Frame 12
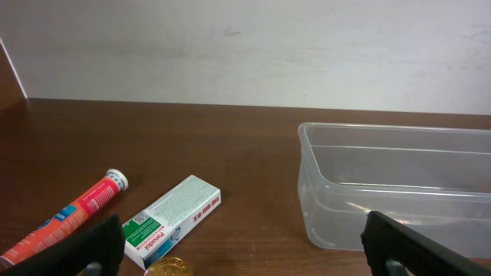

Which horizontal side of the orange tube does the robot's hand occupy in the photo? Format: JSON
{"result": "right"}
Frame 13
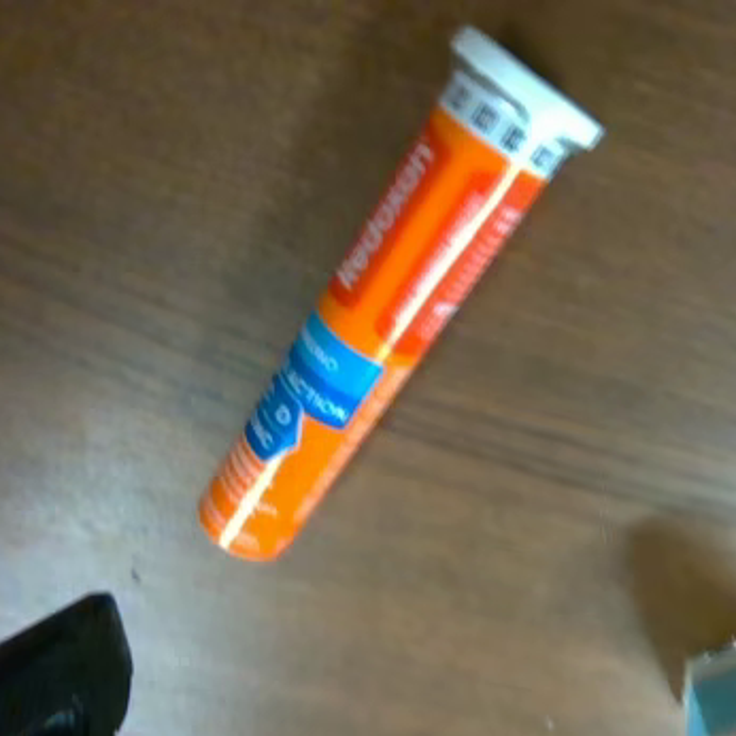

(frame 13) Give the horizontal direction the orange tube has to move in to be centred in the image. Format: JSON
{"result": "left"}
